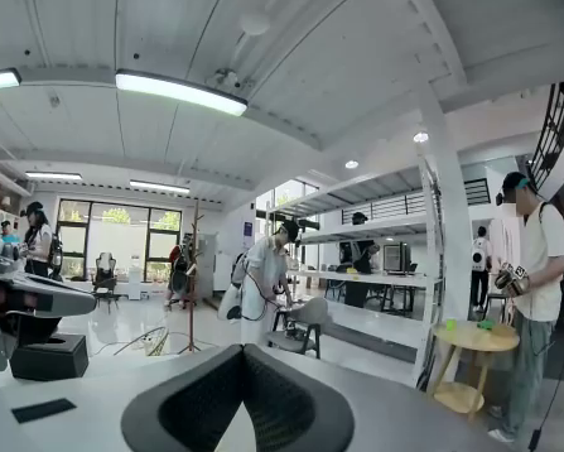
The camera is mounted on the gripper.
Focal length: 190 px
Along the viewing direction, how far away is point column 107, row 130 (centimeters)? 198.4 centimeters
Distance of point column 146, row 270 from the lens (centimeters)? 433.5 centimeters
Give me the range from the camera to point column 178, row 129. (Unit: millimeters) 2357 millimeters
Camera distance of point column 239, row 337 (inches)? 94.7 inches
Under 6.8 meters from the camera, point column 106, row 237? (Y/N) Y
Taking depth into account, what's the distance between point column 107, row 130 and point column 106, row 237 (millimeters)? 3384 millimeters
